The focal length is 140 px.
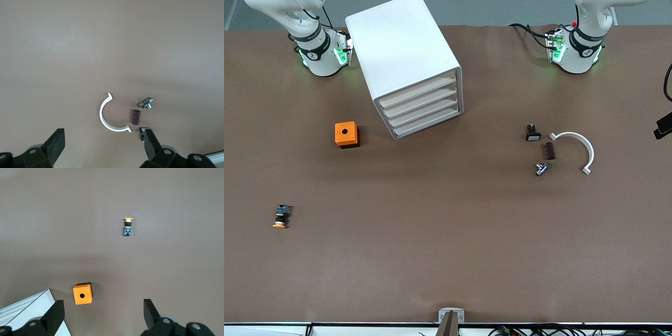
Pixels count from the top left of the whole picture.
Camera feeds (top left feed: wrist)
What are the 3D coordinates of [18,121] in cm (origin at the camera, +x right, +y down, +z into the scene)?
(-42.1, 16.0, 60.0)

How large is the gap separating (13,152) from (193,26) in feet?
3.159

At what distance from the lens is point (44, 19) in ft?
1.720

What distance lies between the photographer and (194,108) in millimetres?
604

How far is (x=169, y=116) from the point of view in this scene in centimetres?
60.9

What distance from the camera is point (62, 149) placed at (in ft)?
0.473

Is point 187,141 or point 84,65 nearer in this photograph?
point 84,65

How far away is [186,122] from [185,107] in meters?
0.075

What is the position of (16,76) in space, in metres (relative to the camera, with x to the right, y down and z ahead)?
(-0.406, -0.036, 0.564)

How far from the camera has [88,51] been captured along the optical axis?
55.0 centimetres

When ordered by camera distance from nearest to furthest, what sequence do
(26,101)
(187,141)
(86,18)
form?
1. (86,18)
2. (26,101)
3. (187,141)

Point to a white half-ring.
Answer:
(106, 124)

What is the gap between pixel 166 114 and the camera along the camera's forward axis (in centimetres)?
60.7

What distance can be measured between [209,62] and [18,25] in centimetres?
79.1

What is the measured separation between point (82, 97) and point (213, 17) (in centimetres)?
62.4

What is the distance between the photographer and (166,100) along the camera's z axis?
595mm

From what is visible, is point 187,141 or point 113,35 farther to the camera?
point 187,141

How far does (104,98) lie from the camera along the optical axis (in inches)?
23.14
